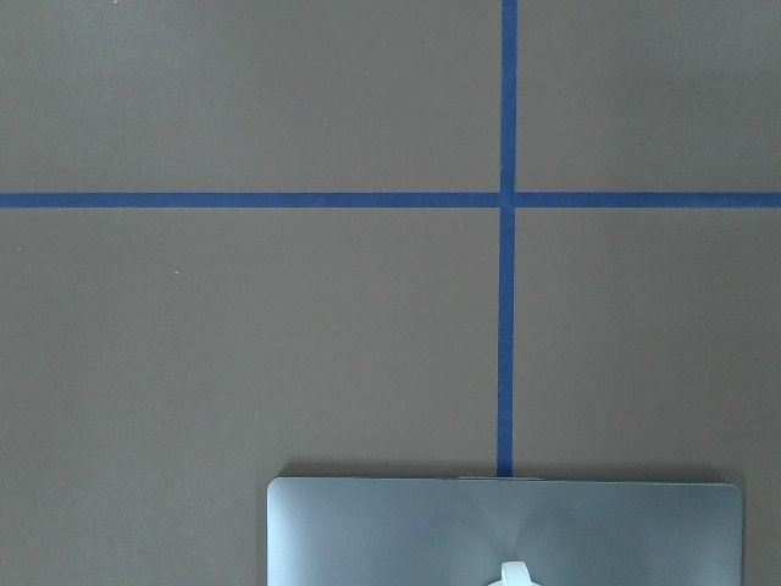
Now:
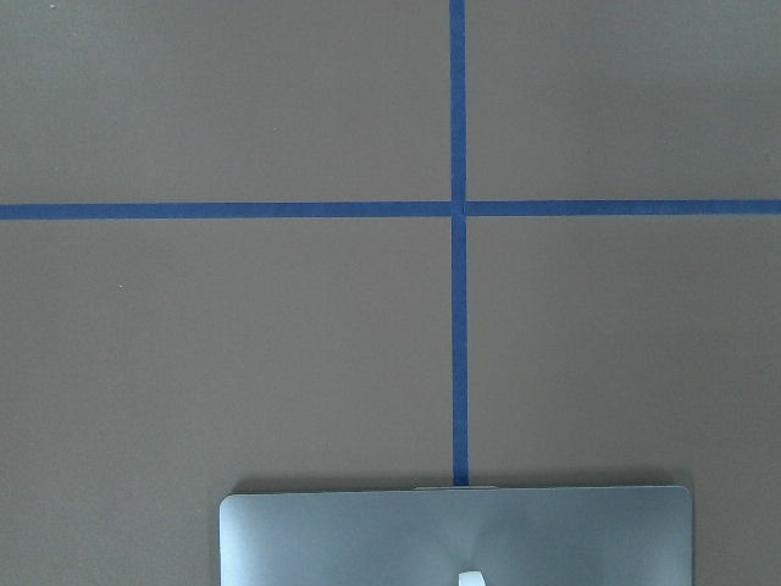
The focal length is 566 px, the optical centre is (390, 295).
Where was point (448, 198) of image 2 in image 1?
[497, 189]
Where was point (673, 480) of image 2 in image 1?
[722, 478]
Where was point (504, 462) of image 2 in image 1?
[549, 454]
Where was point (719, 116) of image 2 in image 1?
[779, 107]
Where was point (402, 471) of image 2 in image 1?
[445, 460]
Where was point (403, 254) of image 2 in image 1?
[451, 245]
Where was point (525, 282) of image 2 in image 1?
[573, 274]
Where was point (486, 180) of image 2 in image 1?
[536, 171]
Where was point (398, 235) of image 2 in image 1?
[446, 225]
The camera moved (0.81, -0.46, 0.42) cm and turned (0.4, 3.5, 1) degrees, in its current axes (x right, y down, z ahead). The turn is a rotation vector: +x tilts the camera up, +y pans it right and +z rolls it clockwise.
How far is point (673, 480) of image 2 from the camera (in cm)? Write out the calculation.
In image 1: (722, 478)
Lens distortion: small
With the camera's turn undone = (722, 478) rotated by (-0.4, -3.5, -1) degrees = (681, 471)
Parallax in y = 471 − 480 = -9 px, too small to triangulate
Estimated depth ≈ 38.3 cm
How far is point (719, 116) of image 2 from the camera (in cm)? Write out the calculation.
In image 1: (779, 107)
Lens distortion: small
With the camera's turn undone = (779, 107) rotated by (-0.4, -3.5, -1) degrees = (726, 112)
Parallax in x = 726 − 719 = 7 px, too small to triangulate
Estimated depth ≈ 37.8 cm
